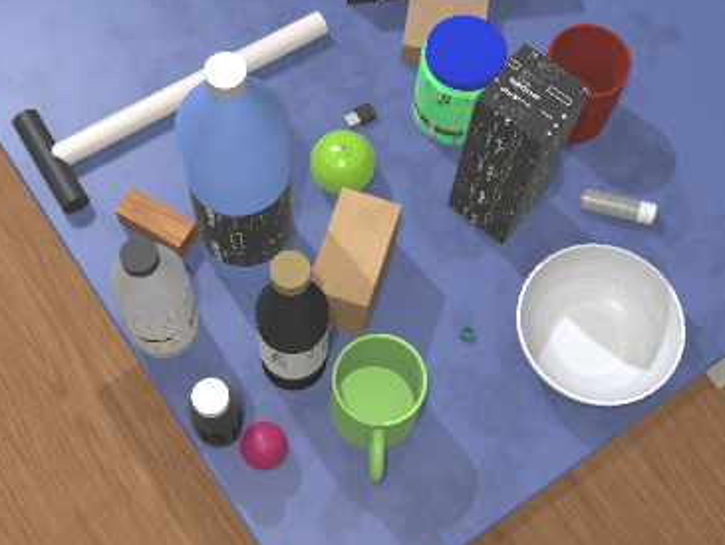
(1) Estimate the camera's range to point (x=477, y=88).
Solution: Approx. 103.4 cm.
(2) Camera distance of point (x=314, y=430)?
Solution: Approx. 102.6 cm.
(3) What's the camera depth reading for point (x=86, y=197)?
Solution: Approx. 107.9 cm.
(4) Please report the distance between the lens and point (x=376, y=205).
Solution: Approx. 101.2 cm.
